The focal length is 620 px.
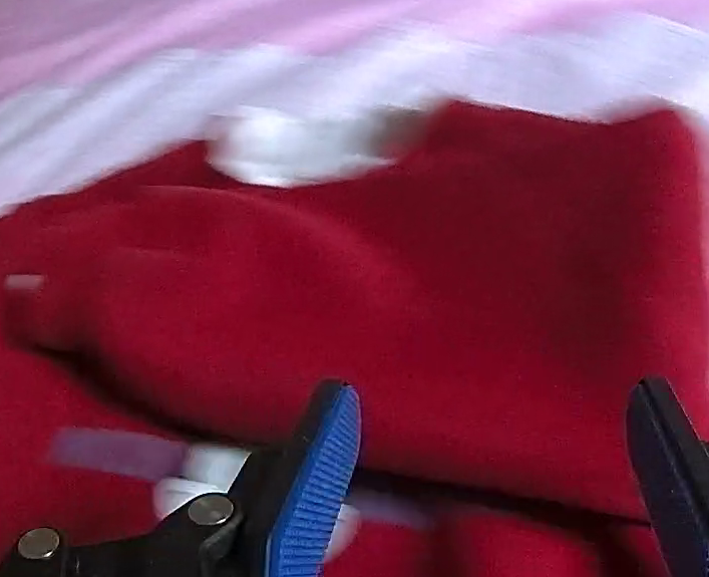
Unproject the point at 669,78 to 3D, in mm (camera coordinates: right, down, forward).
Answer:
(159, -107, 273)

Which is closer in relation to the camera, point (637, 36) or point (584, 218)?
point (584, 218)

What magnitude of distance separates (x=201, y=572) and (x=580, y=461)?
5.10 inches

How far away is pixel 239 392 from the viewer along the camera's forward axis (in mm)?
204

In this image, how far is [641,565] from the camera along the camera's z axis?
148mm

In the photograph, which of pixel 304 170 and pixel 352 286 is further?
pixel 304 170

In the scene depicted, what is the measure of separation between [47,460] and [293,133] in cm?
20.0

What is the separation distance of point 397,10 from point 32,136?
0.855 ft

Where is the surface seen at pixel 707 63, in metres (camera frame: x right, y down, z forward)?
(0.183, -0.118, 0.271)

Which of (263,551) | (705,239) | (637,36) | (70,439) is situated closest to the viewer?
(263,551)

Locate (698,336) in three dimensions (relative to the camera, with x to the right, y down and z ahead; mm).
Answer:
(111, 18, 180)

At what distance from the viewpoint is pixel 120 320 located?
0.229 metres

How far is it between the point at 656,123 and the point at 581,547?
15.3 cm

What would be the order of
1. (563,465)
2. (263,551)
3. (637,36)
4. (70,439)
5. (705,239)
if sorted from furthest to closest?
1. (637,36)
2. (70,439)
3. (705,239)
4. (563,465)
5. (263,551)

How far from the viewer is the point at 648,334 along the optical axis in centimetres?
18.3

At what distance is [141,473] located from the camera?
0.202m

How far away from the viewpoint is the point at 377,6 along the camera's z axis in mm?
367

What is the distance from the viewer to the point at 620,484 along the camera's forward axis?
0.528 ft

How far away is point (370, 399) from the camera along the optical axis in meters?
0.196

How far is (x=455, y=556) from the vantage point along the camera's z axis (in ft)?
0.528

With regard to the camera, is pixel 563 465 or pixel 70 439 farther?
pixel 70 439

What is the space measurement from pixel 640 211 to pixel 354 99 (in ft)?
0.584

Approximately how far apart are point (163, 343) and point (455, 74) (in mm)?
208
